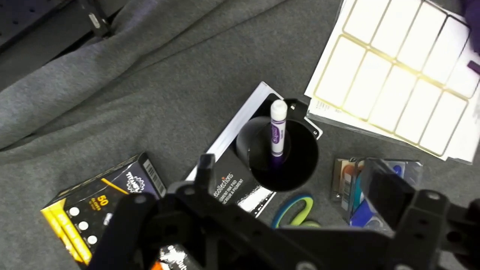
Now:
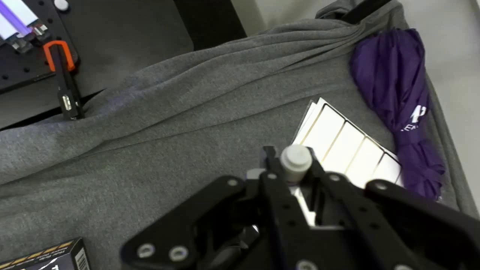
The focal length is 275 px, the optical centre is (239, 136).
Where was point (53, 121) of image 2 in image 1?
[87, 45]
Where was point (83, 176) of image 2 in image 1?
[130, 95]
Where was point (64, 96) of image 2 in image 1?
[90, 14]
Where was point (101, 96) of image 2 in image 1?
[126, 11]
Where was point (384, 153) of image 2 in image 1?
[447, 17]
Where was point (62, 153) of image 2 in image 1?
[105, 73]
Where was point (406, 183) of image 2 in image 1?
[475, 47]
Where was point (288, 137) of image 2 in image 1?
[329, 19]
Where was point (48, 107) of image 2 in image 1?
[79, 33]
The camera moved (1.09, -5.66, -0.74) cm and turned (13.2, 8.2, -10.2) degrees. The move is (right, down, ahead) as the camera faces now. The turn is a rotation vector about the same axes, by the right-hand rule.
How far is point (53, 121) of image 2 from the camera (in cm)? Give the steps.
Same point in image 1: (87, 45)
Lens distortion: small
Corrected for the turn = (87, 45) rotated by (-13.2, -8.2, 10.2) degrees = (57, 77)
Disparity in y = 77 - 121 = -44 px
Pixels from centre = 77 - 136 = -59 px
Depth = (focal length * move down - pixels from centre * move ahead) / disparity = (275 * (-5.66) - (-59) * (-0.74)) / (-44) = (-1556.5 - 43.66) / (-44) = -1600.16 / (-44) = 36.4 cm
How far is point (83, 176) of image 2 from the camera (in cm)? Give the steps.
Same point in image 1: (130, 95)
Lens distortion: small
Corrected for the turn = (130, 95) rotated by (-13.2, -8.2, 10.2) degrees = (88, 135)
Disparity in y = 135 - 176 = -41 px
Pixels from centre = 135 - 136 = -1 px
Depth = (focal length * move down - pixels from centre * move ahead) / disparity = (275 * (-5.66) - (-1) * (-0.74)) / (-41) = (-1556.5 - 0.74) / (-41) = -1557.24 / (-41) = 38.0 cm
